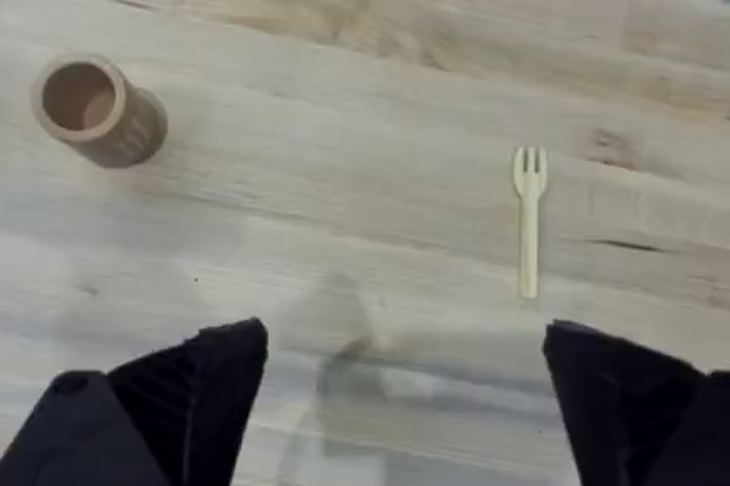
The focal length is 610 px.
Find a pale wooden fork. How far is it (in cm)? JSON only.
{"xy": [532, 160], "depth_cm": 45.5}
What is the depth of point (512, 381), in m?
0.443
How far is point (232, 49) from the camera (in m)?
0.447
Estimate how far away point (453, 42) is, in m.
0.460
